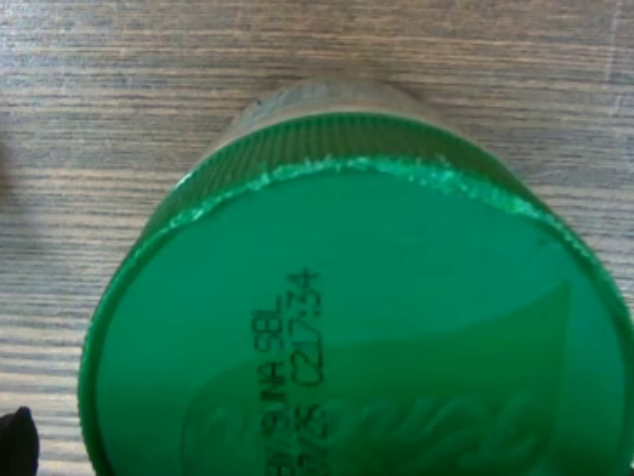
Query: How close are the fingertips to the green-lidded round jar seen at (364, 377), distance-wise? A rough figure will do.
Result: It measures 4 cm.
